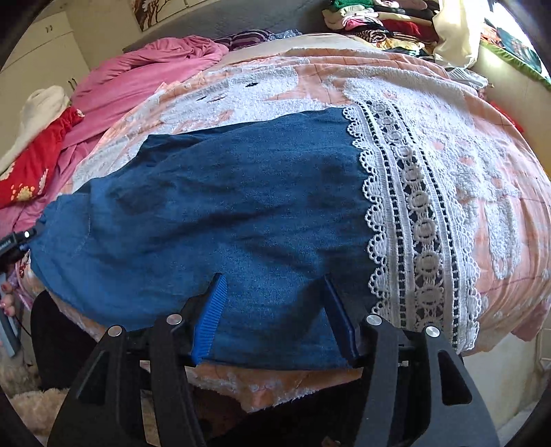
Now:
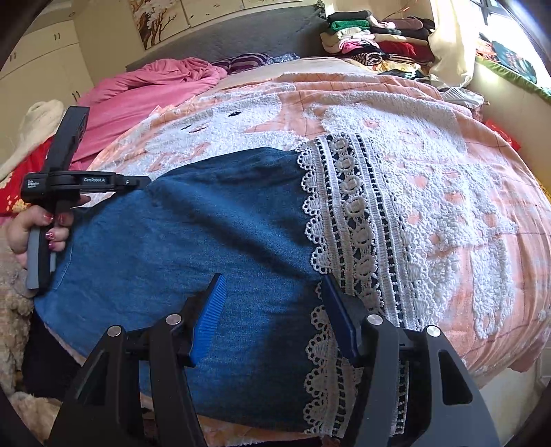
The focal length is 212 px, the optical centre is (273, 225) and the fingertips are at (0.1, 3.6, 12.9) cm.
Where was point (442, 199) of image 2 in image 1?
[458, 161]
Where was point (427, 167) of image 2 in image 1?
[442, 135]
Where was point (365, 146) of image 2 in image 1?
[400, 111]
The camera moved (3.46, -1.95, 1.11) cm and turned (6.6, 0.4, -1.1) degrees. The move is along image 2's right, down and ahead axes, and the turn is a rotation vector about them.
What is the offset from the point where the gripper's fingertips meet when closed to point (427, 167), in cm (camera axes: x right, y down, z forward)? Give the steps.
Match in image 1: (442, 135)
Lens distortion: too large to triangulate
Depth ≈ 15.5 cm
Right of the camera ≈ 14.6 cm
Down from the camera ≈ -5.6 cm
Offset = (right, down, depth) - fingertips = (14.6, -5.6, 15.5) - (0.1, 3.6, 12.9) = (14.5, -9.2, 2.6) cm
Between the fingers? no
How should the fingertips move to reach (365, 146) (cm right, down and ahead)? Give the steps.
Match in image 1: (400, 111)
Lens distortion: too large to triangulate
Depth ≈ 14.4 cm
Right of the camera ≈ 7.1 cm
Down from the camera ≈ -6.2 cm
Offset = (right, down, depth) - fingertips = (7.1, -6.2, 14.4) - (0.1, 3.6, 12.9) = (7.0, -9.8, 1.5) cm
Between the fingers? no
